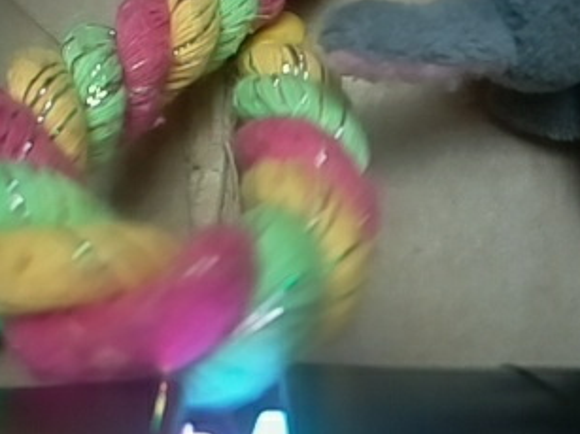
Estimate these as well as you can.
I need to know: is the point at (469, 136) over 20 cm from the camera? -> No
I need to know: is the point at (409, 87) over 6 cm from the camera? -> Yes
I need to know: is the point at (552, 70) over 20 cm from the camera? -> No
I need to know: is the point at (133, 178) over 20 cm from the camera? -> No
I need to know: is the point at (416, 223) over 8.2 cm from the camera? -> Yes
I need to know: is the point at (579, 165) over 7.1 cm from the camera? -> Yes
